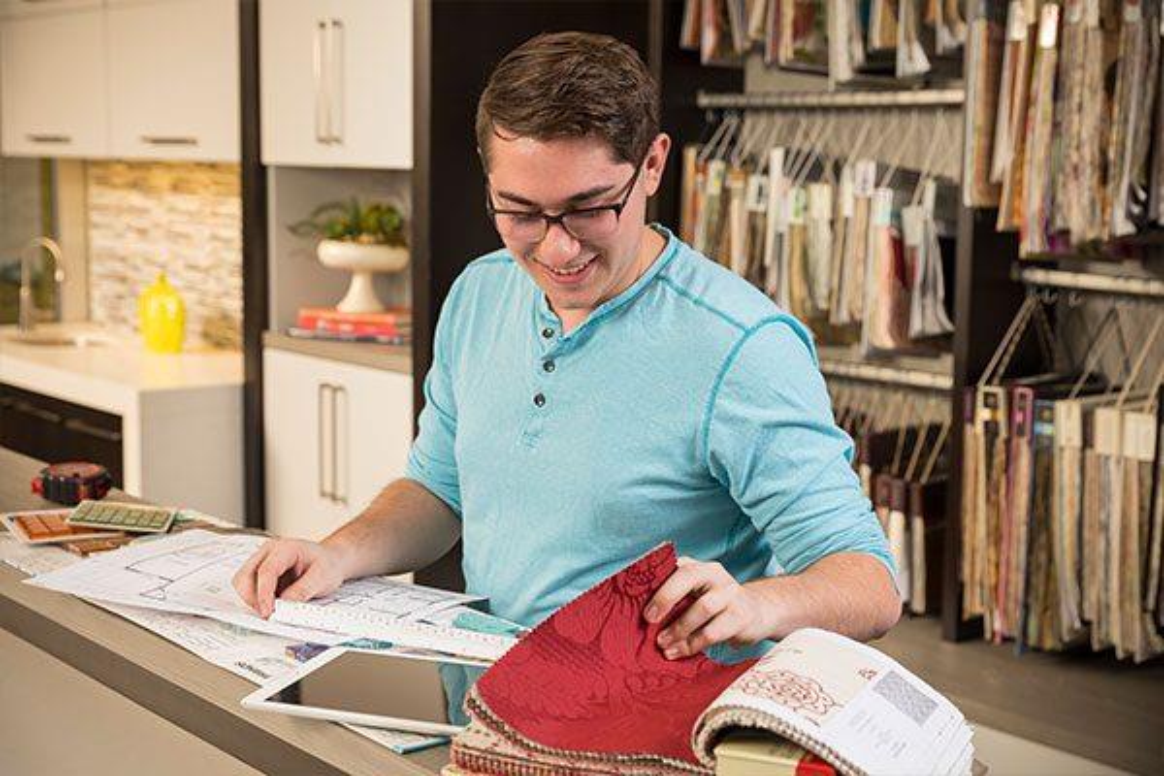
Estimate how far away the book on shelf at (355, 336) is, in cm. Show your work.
Opposite edges: (287, 333), (408, 339)
Physical span ≈ 34.2 cm
Span in pixels = √((408 − 287)² + (339 − 333)²) = 121 px
Focal length ≈ 1550 px
Depth = focal length × physical span ÷ span in pixels = 1550 × 34.2 ÷ 121 = 438.1 cm
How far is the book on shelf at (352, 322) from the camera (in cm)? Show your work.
Opposite edges: (296, 319), (409, 323)
Physical span ≈ 32.1 cm
Span in pixels = √((409 − 296)² + (323 − 319)²) = 113 px
Depth = focal length × physical span ÷ span in pixels = 1550 × 32.1 ÷ 113 = 440.3 cm
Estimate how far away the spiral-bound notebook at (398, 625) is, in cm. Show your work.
Opposite edges: (277, 601), (512, 645)
Physical span ≈ 25.9 cm
Span in pixels = √((512 − 277)² + (645 − 601)²) = 239 px
Depth = focal length × physical span ÷ span in pixels = 1550 × 25.9 ÷ 239 = 168.0 cm
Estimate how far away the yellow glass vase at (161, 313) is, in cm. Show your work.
Opposite edges: (161, 272), (161, 353)
Physical span ≈ 26.4 cm
Span in pixels = 353 − 272 = 81 px
Depth = focal length × physical span ÷ span in pixels = 1550 × 26.4 ÷ 81 = 505.2 cm
